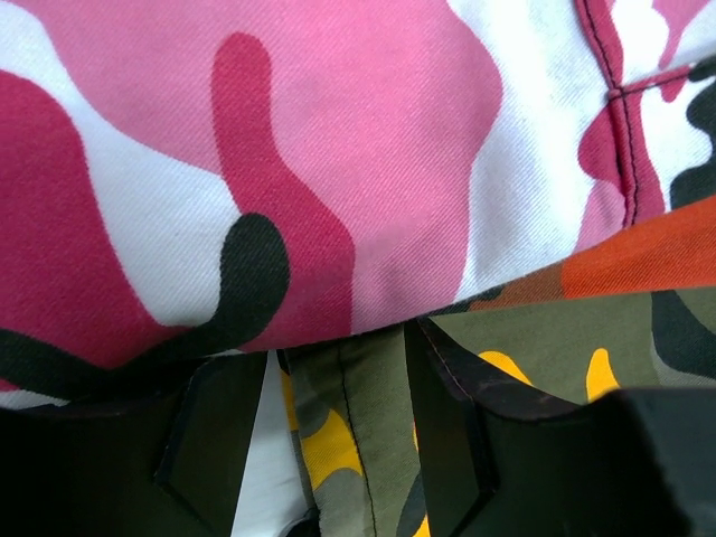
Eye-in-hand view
Taking depth into account, what's the distance between point column 92, row 104 and point column 82, row 143?
Answer:
0.007 m
Figure out the depth difference between point column 587, row 138 and the closer point column 92, row 104
Answer:
0.021 m
Which has more distance from the camera: point column 208, row 451 or point column 265, row 495?
[A] point column 265, row 495 [B] point column 208, row 451
Answer:
[A]
